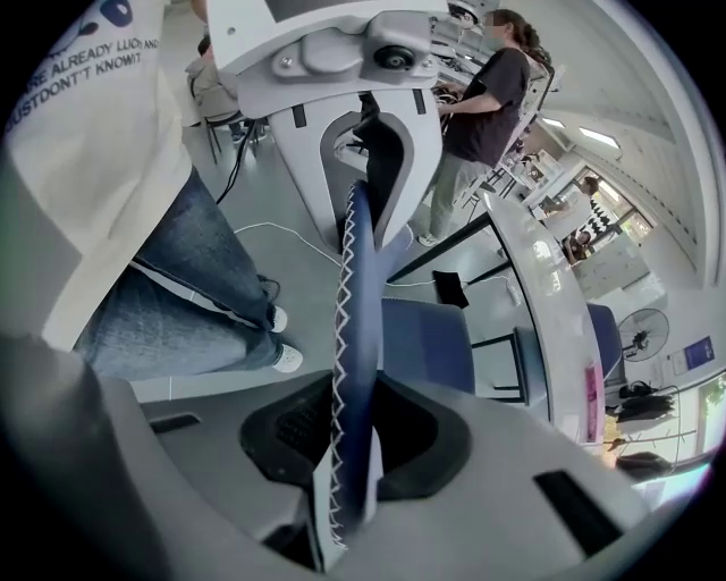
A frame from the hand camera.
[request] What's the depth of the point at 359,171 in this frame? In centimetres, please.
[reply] 181.6
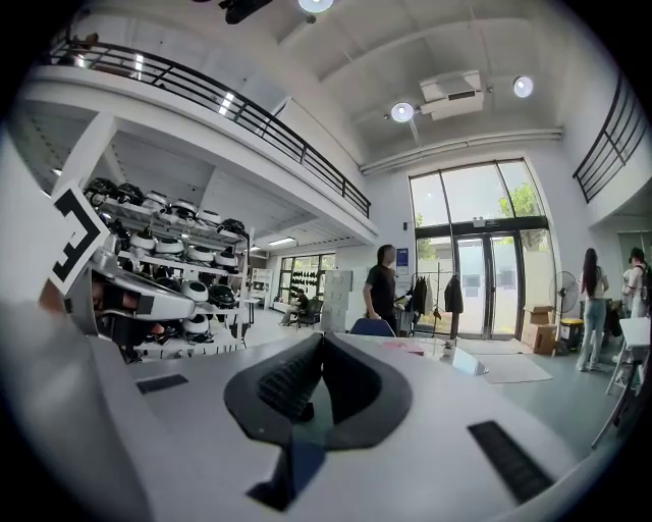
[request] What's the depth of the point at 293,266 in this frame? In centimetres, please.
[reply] 639.3
